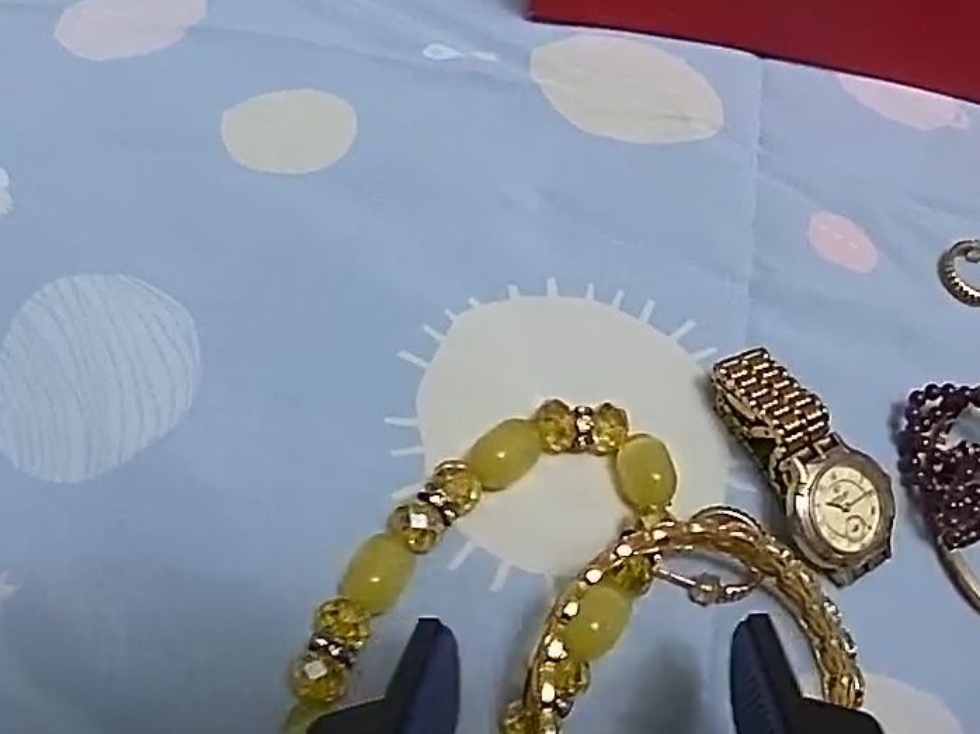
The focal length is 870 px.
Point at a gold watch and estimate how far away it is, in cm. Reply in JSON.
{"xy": [833, 491], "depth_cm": 15.2}
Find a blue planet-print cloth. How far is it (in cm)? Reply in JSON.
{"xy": [107, 174], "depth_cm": 17.5}
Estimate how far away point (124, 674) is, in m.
0.120
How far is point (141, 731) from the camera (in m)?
0.116
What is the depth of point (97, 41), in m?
0.201
